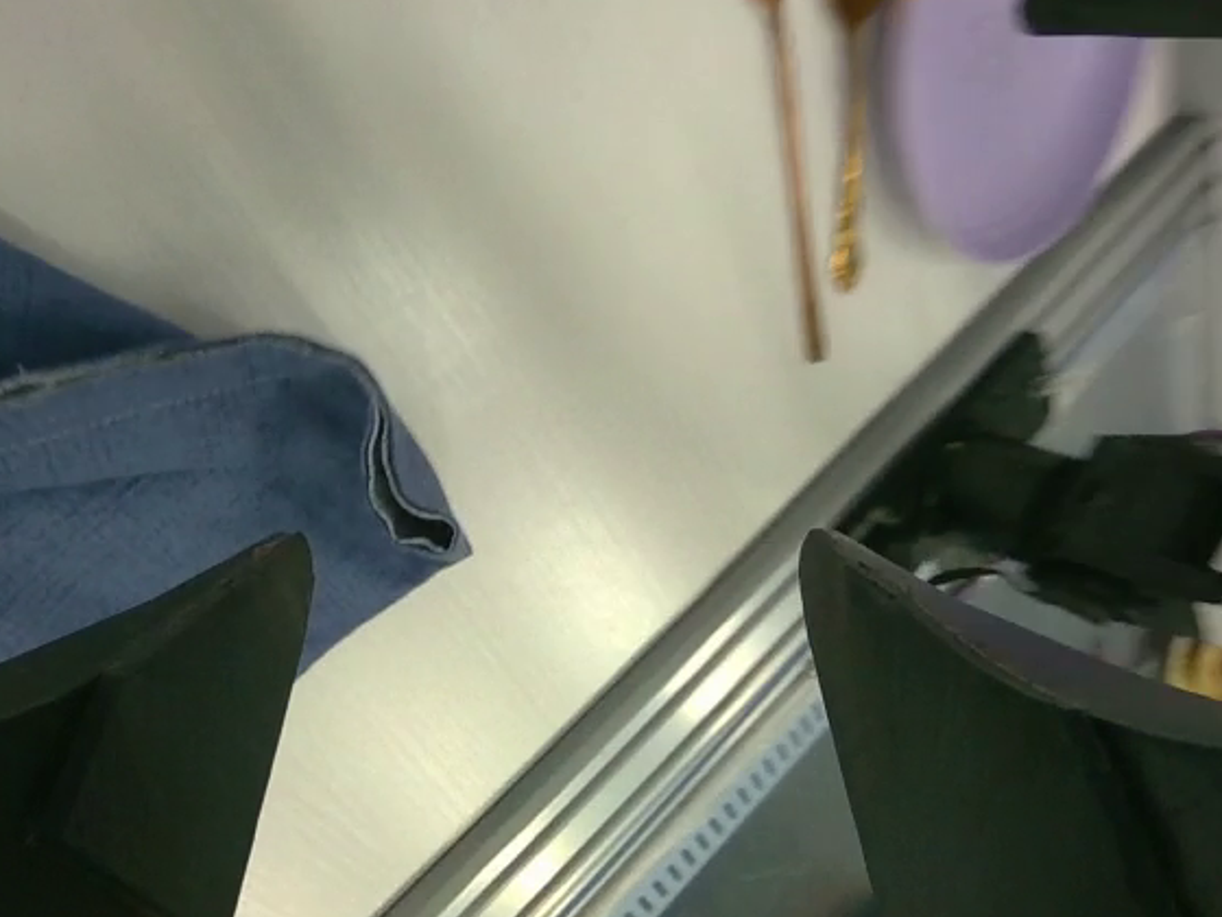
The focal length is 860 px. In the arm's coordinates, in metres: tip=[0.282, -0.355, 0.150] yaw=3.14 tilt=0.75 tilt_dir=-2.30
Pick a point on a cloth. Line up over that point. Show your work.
Cloth: at (14, 509)
Where the gripper would land: (315, 376)
Error right in the picture ≈ -0.086 m
Error up in the picture ≈ -0.025 m
Picture right, in the arm's axes = (cos(yaw), sin(yaw)) = (cos(3.14), sin(3.14)) = (-1.000, 0.002)
Picture up, in the arm's axes = (-sin(yaw), cos(yaw)) = (-0.002, -1.000)
Move = error right × picture right + error up × picture up = -0.086 × (-1.000, 0.002) + (-0.025) × (-0.002, -1.000) = (0.086, 0.025) m
New position = tip + move = (0.282, -0.355) + (0.086, 0.025) = (0.368, -0.330) m
Distance to move = √(0.086² + 0.025²) = 0.090 m
Lined up already (within 0.02 m)? 0.090 ≥ 0.02, so no
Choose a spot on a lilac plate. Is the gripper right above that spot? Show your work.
Lilac plate: at (1007, 116)
Where the gripper would land: (315, 376)
Error right in the picture ≈ 0.376 m
Error up in the picture ≈ 0.080 m
Picture right, in the arm's axes = (cos(yaw), sin(yaw)) = (cos(3.14), sin(3.14)) = (-1.000, 0.002)
Picture up, in the arm's axes = (-sin(yaw), cos(yaw)) = (-0.002, -1.000)
Move = error right × picture right + error up × picture up = 0.376 × (-1.000, 0.002) + 0.080 × (-0.002, -1.000) = (-0.376, -0.079) m
New position = tip + move = (0.282, -0.355) + (-0.376, -0.079) = (-0.094, -0.434) m
Distance to move = √((-0.376)² + (-0.079)²) = 0.384 m
Lined up (within 0.02 m)? 0.384 ≥ 0.02, so no
